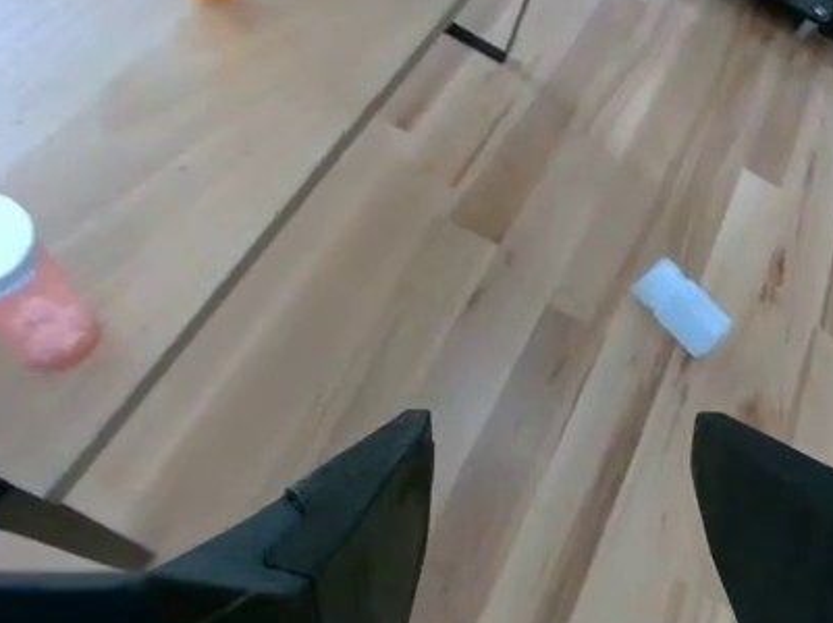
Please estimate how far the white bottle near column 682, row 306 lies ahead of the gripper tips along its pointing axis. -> 0.31 meters
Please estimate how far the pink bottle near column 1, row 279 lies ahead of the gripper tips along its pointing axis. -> 0.05 meters
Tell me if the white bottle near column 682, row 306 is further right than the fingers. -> yes
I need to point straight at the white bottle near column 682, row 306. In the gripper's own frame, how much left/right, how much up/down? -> 0.09 meters right, 0.08 meters down
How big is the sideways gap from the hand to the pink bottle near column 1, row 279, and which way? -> 0.13 meters left
